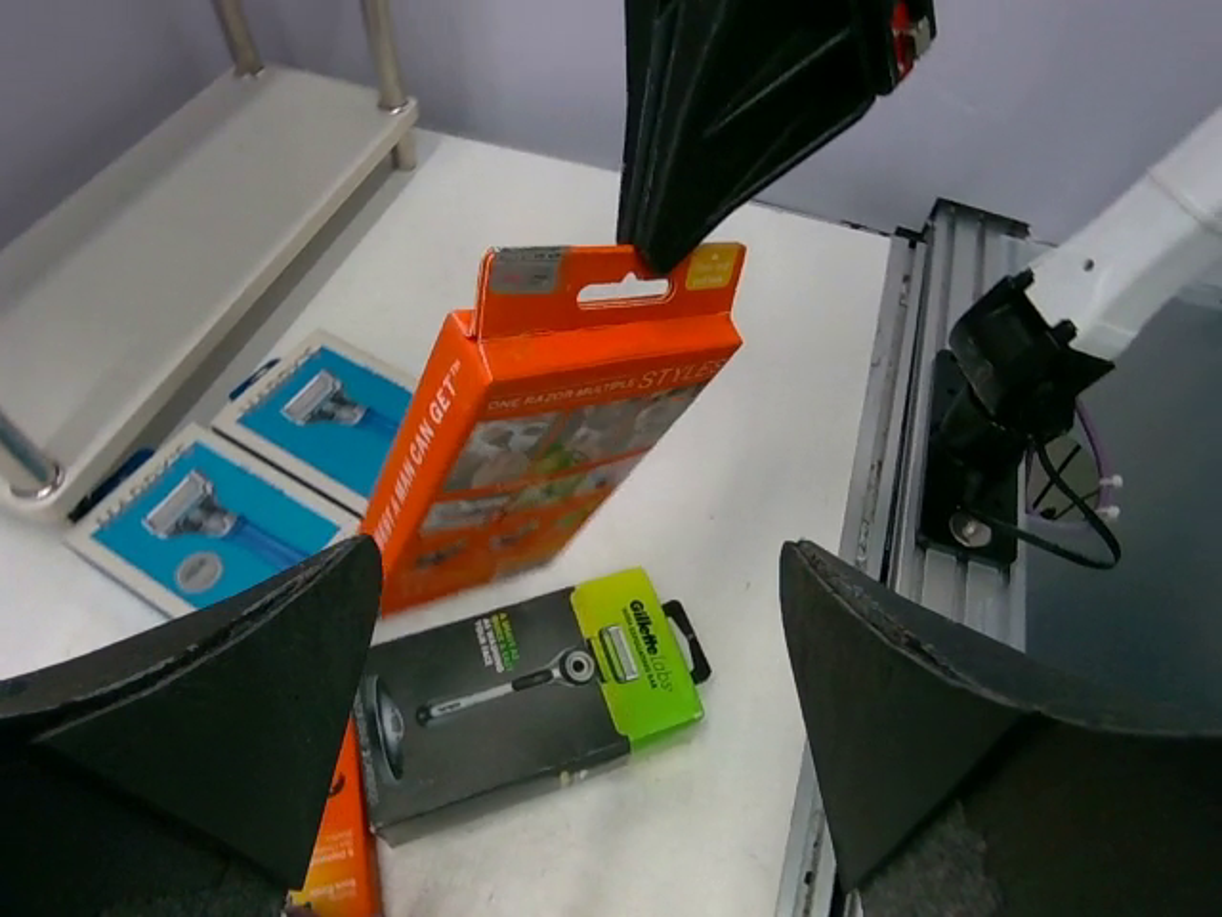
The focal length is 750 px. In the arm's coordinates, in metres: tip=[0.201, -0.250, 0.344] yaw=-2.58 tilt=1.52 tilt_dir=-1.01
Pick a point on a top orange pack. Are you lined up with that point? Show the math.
Top orange pack: pixel (548, 390)
Where the gripper would land if it went straight down: (571, 851)
Error right in the image ≈ -0.011 m
Error up in the image ≈ 0.066 m
Image right, in the arm's axes = (cos(yaw), sin(yaw)) = (cos(-2.58), sin(-2.58)) = (-0.846, -0.533)
Image up, in the arm's axes = (-sin(yaw), cos(yaw)) = (0.533, -0.846)
Move = error right × image right + error up × image up = -0.011 × (-0.846, -0.533) + 0.066 × (0.533, -0.846) = (0.044, -0.050) m
Target = tip + move = (0.201, -0.250) + (0.044, -0.050) = (0.245, -0.300) m
Distance to move = √(0.044² + (-0.050)²) = 0.067 m
Lined up (within 0.02 m)? 0.067 ≥ 0.02, so no
